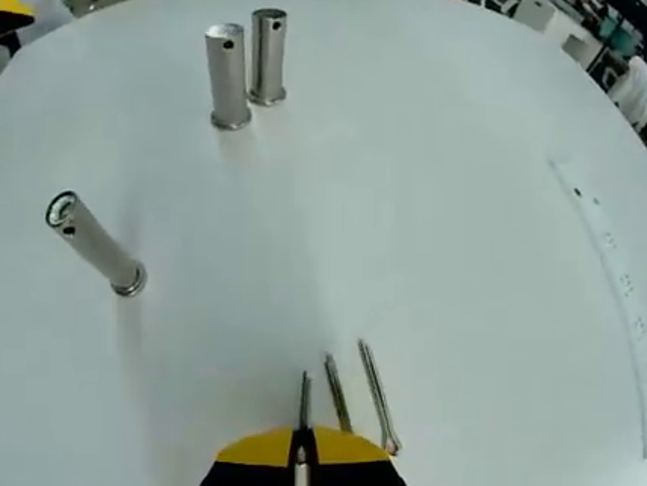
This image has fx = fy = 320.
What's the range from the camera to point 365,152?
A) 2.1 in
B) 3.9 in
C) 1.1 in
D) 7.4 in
D)

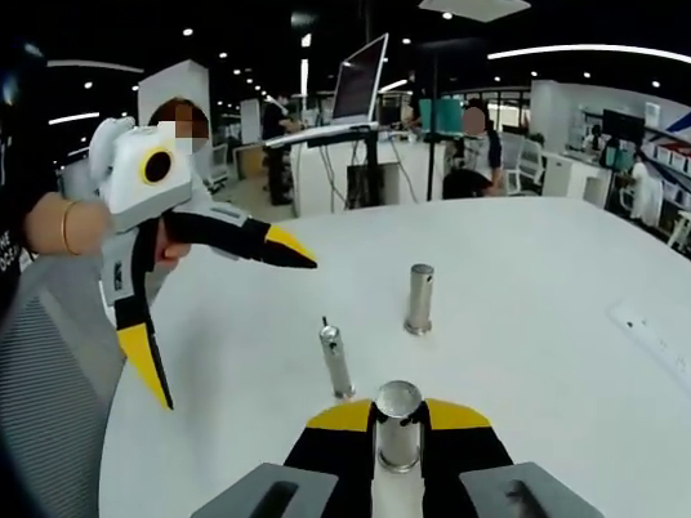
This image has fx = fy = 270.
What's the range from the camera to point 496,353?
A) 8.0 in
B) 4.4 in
A)

